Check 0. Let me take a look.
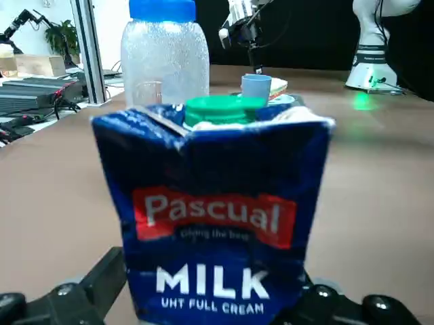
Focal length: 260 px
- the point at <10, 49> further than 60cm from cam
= yes
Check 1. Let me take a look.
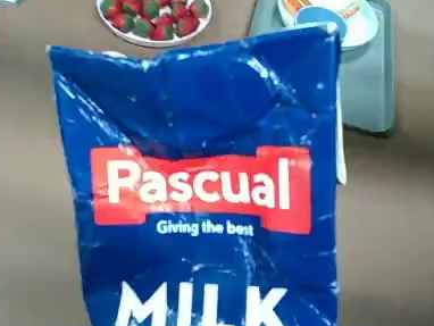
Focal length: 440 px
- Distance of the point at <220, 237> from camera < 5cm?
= no
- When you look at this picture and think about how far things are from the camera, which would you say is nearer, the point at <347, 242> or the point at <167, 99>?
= point at <167, 99>
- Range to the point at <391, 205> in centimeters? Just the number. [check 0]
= 38.1
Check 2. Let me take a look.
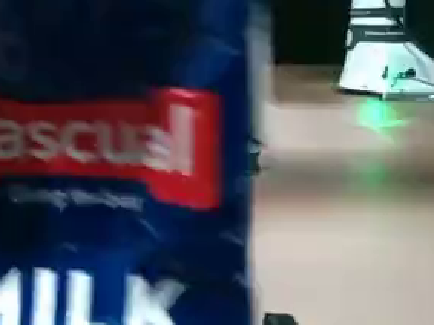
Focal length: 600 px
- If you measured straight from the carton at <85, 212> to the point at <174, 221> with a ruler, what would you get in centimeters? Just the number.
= 1.8
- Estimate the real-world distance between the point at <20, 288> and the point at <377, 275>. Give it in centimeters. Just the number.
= 37.1
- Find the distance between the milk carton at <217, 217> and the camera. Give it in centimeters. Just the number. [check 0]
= 8.2
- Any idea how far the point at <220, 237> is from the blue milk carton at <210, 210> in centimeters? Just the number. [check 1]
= 0.7
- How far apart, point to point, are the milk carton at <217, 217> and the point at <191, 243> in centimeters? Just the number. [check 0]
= 1.4
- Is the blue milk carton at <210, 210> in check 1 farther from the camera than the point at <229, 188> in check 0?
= yes
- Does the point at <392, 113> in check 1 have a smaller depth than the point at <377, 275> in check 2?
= no
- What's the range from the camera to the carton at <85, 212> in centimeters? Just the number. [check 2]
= 11.3
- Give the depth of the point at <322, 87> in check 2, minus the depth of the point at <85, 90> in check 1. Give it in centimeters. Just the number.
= 130.8
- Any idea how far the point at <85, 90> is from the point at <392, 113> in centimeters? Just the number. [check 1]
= 64.7
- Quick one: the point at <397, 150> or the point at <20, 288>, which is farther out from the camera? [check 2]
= point at <397, 150>
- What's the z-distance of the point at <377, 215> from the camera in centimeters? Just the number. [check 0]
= 35.9
